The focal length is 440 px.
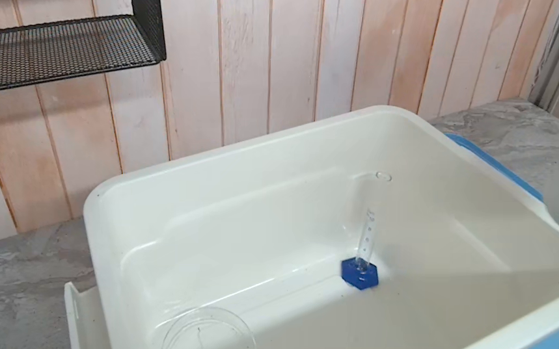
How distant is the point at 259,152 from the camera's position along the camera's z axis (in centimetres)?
40.8

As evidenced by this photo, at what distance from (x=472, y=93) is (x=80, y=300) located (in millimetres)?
727

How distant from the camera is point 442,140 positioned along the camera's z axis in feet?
1.389

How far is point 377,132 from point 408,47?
0.270m

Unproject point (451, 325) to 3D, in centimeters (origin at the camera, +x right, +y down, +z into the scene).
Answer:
(15.9, 13.2, 44.8)

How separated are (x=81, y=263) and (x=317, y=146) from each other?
0.302 meters

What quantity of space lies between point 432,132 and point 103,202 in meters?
0.304

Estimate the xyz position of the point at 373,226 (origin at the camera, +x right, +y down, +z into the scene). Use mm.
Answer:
(101, 54, 517)

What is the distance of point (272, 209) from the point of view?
0.450 metres

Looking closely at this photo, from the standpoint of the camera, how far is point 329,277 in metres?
0.510

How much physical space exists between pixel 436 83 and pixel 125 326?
642 mm

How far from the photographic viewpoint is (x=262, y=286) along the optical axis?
0.490 metres

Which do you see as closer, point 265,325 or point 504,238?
point 504,238

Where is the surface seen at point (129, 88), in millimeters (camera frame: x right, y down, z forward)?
(-182, -96, 497)

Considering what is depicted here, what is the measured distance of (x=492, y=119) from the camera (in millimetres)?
798

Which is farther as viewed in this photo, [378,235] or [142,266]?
[378,235]

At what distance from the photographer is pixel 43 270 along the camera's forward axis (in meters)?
0.486

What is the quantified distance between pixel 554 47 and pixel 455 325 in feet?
1.990

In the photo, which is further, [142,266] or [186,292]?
[186,292]

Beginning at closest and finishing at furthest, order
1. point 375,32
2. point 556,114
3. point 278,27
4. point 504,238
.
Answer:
1. point 504,238
2. point 278,27
3. point 375,32
4. point 556,114

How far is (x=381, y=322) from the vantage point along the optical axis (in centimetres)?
47.6

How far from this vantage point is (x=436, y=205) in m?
0.438

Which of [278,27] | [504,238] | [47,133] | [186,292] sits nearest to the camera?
[504,238]
